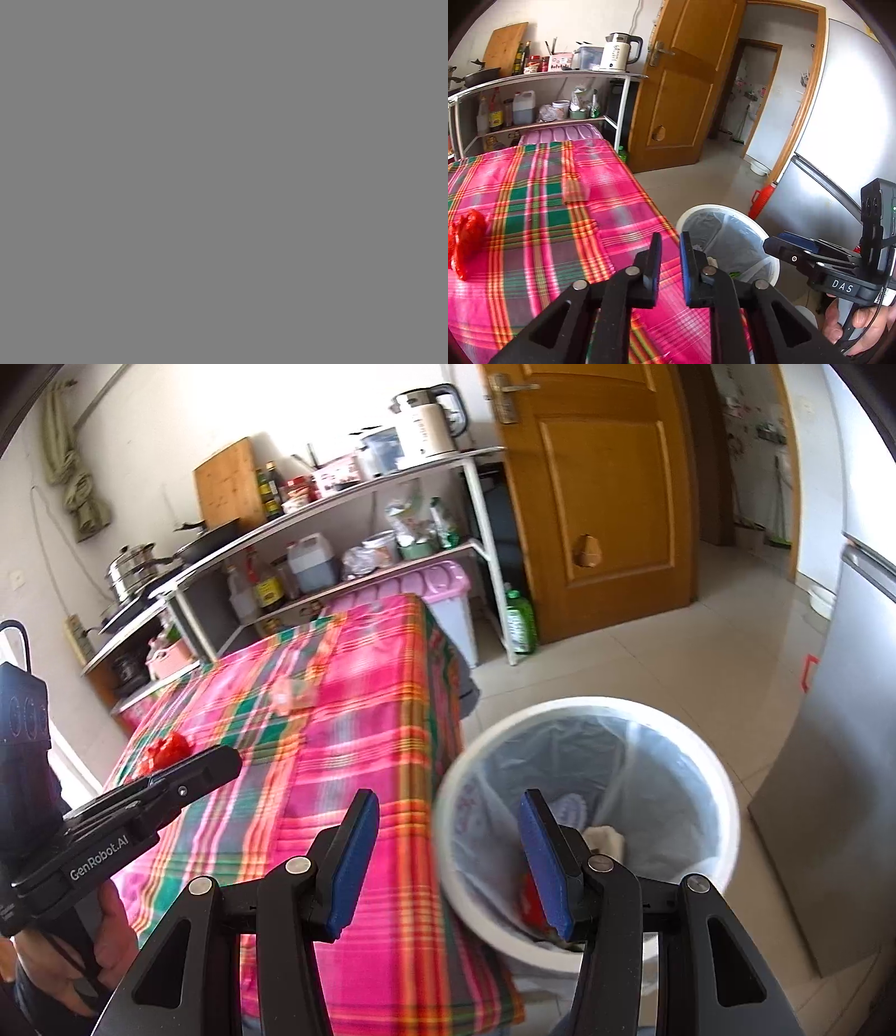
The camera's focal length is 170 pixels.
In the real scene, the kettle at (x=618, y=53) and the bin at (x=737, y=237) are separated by 95.5 centimetres, point to point.
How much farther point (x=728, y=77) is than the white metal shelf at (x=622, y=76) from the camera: 151.9 centimetres.
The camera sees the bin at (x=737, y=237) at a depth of 41.4 centimetres.
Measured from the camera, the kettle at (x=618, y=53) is 63.4 centimetres away.
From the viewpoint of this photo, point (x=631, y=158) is 121.3 centimetres away.
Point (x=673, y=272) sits 19.6 centimetres from the camera.
